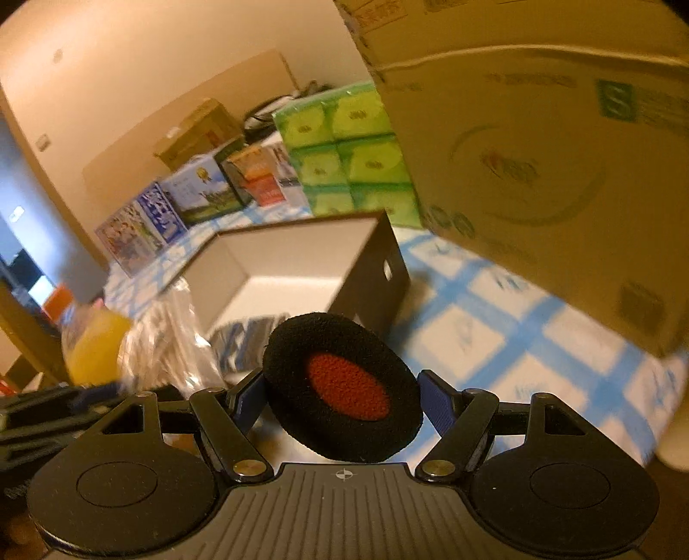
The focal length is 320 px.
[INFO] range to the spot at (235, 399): 4 inches
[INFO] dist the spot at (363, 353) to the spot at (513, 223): 11 inches
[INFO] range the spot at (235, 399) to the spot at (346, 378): 2 inches
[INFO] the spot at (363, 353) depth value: 5 inches
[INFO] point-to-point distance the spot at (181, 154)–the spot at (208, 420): 66 inches
